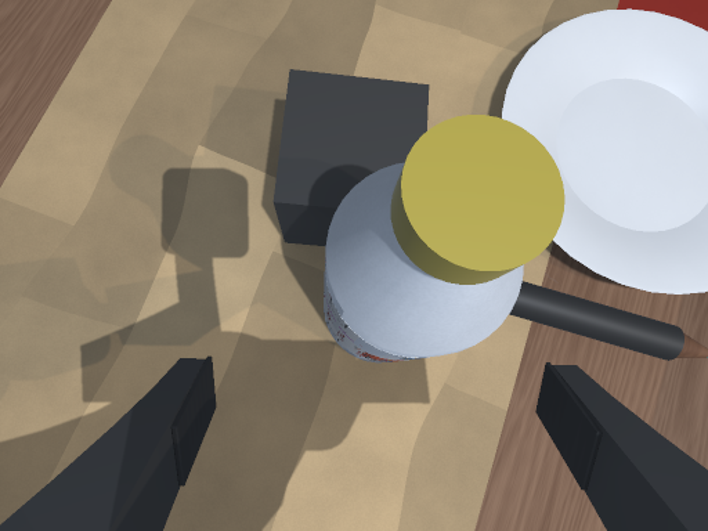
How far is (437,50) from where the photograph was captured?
269 mm

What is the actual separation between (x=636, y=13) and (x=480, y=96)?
0.101m

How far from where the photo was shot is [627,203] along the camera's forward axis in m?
0.252

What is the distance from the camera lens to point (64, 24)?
0.849ft

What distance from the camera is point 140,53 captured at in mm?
256

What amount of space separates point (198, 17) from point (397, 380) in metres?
0.229

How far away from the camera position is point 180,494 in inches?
8.22

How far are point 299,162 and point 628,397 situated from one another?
7.85 inches

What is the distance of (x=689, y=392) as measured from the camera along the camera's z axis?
0.237 metres

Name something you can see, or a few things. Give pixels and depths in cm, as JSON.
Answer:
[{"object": "bottle", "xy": [451, 228], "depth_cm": 8.1}, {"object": "marker", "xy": [604, 324], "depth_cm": 22.2}, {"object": "block", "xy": [339, 144], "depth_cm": 18.8}, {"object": "plate", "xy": [624, 143], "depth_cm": 26.0}]

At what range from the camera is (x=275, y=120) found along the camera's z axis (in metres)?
0.253

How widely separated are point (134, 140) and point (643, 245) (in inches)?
10.71

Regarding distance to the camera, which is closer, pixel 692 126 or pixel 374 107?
pixel 374 107

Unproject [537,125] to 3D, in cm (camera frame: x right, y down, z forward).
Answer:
(9.9, -7.6, 25.1)

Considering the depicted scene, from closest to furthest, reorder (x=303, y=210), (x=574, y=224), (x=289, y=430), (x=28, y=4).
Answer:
(x=303, y=210) < (x=289, y=430) < (x=574, y=224) < (x=28, y=4)

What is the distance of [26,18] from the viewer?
0.846 feet

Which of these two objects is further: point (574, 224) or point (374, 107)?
point (574, 224)

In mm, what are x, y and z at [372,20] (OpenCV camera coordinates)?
(11, -143, 271)
